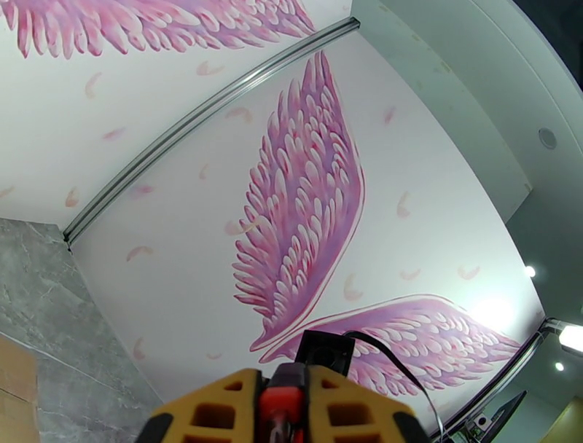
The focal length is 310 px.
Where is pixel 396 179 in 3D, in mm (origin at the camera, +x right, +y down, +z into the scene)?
(262, -112, 677)

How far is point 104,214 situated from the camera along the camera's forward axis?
0.68 m

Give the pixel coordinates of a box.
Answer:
[13,393]

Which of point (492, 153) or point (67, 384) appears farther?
point (492, 153)

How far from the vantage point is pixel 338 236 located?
2.209ft

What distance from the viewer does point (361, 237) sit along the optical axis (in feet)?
2.21

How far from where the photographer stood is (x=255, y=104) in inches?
27.14

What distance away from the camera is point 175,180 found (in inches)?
26.82

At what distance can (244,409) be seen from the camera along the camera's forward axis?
0.211ft

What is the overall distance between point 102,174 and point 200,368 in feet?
1.66

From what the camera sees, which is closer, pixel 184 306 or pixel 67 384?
pixel 67 384

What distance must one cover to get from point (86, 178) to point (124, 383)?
17.67 inches

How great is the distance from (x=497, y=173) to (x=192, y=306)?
2106 mm

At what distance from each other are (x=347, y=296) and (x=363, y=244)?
4.79 inches

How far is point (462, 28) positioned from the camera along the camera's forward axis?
4.469ft

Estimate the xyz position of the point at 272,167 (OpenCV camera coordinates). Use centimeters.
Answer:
(-2.8, -13.4, 68.3)

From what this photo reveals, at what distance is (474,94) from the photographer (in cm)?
172.1
